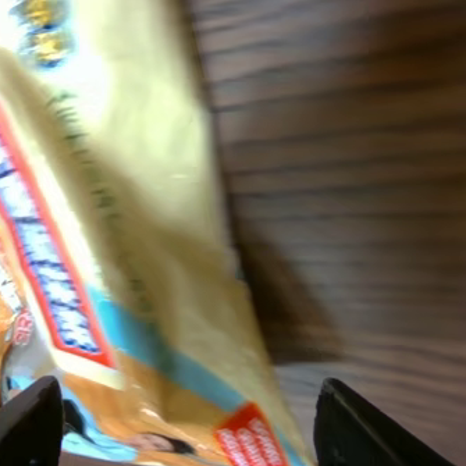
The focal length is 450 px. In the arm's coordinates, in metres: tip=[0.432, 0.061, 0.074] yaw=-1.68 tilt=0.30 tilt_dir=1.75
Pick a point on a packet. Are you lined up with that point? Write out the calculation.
Packet: at (34, 79)
Going straight down, the gripper lands at: (250, 230)
Error right in the image: about -0.058 m
Error up in the image: about 0.055 m
Image right, in the arm's axes = (cos(yaw), sin(yaw)) = (cos(-1.68), sin(-1.68)) = (-0.109, -0.994)
Image up, in the arm's axes = (-sin(yaw), cos(yaw)) = (0.994, -0.109)
Move = error right * image right + error up * image up = -0.058 * (-0.109, -0.994) + 0.055 * (0.994, -0.109) = (0.061, 0.052) m
Target = tip + move = (0.432, 0.061) + (0.061, 0.052) = (0.493, 0.113) m
Length of the move = sqrt(0.061^2 + 0.052^2) = 0.080 m
Lined up (within 0.02 m)? 0.080 >= 0.02, so no
